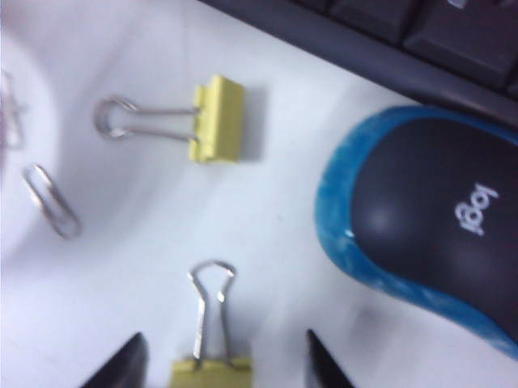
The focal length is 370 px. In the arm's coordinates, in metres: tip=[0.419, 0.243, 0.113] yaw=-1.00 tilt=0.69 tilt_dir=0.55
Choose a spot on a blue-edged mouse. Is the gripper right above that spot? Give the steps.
Blue-edged mouse: pixel (428, 218)
Spot straight below the gripper: (235, 317)
Error right in the picture: about 0.048 m
Error up in the picture: about 0.031 m
Picture right, in the arm's axes = (cos(yaw), sin(yaw)) = (cos(-1.00), sin(-1.00)) = (0.540, -0.841)
Picture up, in the arm's axes = (-sin(yaw), cos(yaw)) = (0.841, 0.540)
Move = error right * picture right + error up * picture up = 0.048 * (0.540, -0.841) + 0.031 * (0.841, 0.540) = (0.052, -0.024) m
Goal = tip + move = (0.419, 0.243) + (0.052, -0.024) = (0.471, 0.219) m
Distance to move = sqrt(0.052^2 + (-0.024)^2) = 0.057 m
Lined up (within 0.02 m)? 0.057 >= 0.02, so no
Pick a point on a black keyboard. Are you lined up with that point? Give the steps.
Black keyboard: pixel (388, 31)
Spot straight below the gripper: (235, 317)
Error right in the picture: about 0.043 m
Error up in the picture: about 0.086 m
Picture right, in the arm's axes = (cos(yaw), sin(yaw)) = (cos(-1.00), sin(-1.00)) = (0.540, -0.841)
Picture up, in the arm's axes = (-sin(yaw), cos(yaw)) = (0.841, 0.540)
Move = error right * picture right + error up * picture up = 0.043 * (0.540, -0.841) + 0.086 * (0.841, 0.540) = (0.096, 0.010) m
Goal = tip + move = (0.419, 0.243) + (0.096, 0.010) = (0.515, 0.253) m
Distance to move = sqrt(0.096^2 + 0.010^2) = 0.097 m
Lined up (within 0.02 m)? 0.097 >= 0.02, so no
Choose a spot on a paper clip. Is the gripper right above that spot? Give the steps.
Paper clip: pixel (50, 200)
Spot straight below the gripper: (235, 317)
Error right in the picture: about -0.062 m
Error up in the picture: about 0.036 m
Picture right, in the arm's axes = (cos(yaw), sin(yaw)) = (cos(-1.00), sin(-1.00)) = (0.540, -0.841)
Picture up, in the arm's axes = (-sin(yaw), cos(yaw)) = (0.841, 0.540)
Move = error right * picture right + error up * picture up = -0.062 * (0.540, -0.841) + 0.036 * (0.841, 0.540) = (-0.003, 0.072) m
Goal = tip + move = (0.419, 0.243) + (-0.003, 0.072) = (0.416, 0.315) m
Distance to move = sqrt((-0.003)^2 + 0.072^2) = 0.072 m
Lined up (within 0.02 m)? 0.072 >= 0.02, so no
